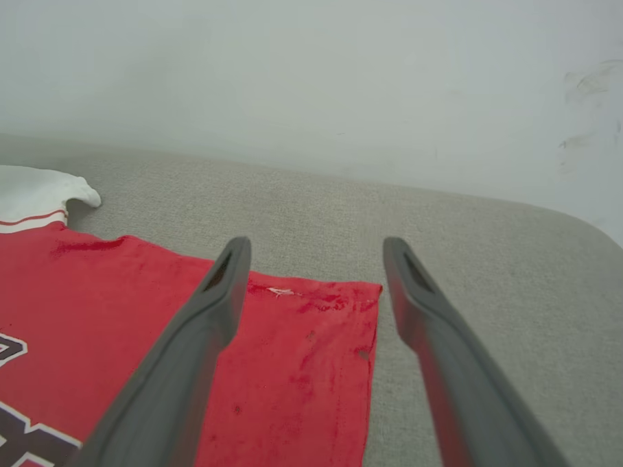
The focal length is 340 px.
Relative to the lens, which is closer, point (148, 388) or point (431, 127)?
point (148, 388)

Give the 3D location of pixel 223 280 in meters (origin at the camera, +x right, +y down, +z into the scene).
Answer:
(-0.024, 0.012, 0.091)

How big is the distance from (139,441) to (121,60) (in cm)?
68.4

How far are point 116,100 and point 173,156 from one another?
0.290 m

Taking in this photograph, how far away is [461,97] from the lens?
50.5 cm

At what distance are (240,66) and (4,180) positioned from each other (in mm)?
358

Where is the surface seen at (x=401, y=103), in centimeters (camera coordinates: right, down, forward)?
(14.1, -20.8, 52.8)

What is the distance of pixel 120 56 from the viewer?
0.567 meters

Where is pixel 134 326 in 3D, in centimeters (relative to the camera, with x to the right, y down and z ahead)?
(-12.2, 6.4, 23.2)

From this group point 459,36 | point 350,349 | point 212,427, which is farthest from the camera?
point 459,36

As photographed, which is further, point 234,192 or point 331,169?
point 331,169

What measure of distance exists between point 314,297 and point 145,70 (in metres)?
0.542

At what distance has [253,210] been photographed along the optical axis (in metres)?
0.344

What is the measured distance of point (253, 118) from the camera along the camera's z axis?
23.13 inches

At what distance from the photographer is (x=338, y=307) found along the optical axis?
0.251 m

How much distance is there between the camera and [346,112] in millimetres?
551

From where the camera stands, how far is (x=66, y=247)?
28.1 cm

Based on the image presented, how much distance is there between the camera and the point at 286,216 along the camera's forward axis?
1.115ft

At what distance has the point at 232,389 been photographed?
0.205 m

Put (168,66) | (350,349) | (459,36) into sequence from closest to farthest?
1. (350,349)
2. (459,36)
3. (168,66)

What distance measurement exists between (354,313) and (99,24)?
63.1 cm

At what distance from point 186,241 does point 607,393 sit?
13.41 inches
